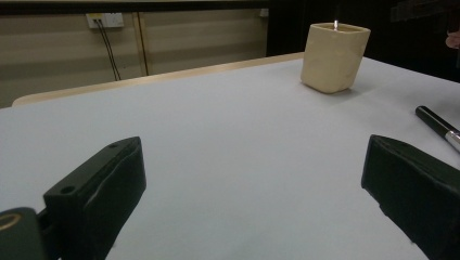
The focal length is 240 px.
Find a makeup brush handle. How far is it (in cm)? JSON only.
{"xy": [437, 122], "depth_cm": 33.2}
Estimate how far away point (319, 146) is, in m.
0.30
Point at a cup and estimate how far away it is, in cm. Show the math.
Pixel: (334, 57)
Edge pixels: (304, 51), (359, 63)
Size in pixels = sqrt((359 - 304)^2 + (63 - 51)^2) = 56 px
Physical size: about 9.7 cm
Distance from the camera = focal length * physical size / size in pixels = 240 * 9.7 / 56 = 41.6 cm
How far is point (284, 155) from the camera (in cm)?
27.9
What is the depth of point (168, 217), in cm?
20.3
